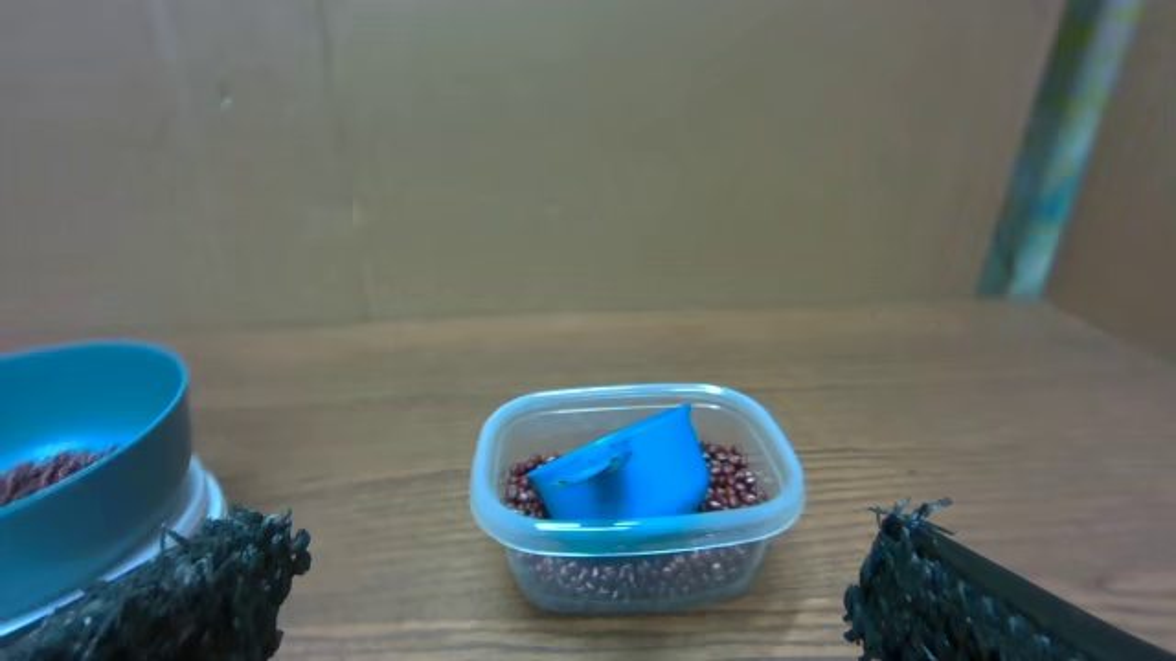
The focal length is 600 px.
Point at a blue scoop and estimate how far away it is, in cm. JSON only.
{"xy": [634, 476], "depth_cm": 26.5}
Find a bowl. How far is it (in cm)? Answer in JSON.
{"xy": [658, 562], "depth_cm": 27.1}
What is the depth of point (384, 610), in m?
0.302
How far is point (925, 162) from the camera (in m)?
0.608
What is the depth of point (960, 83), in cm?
58.2
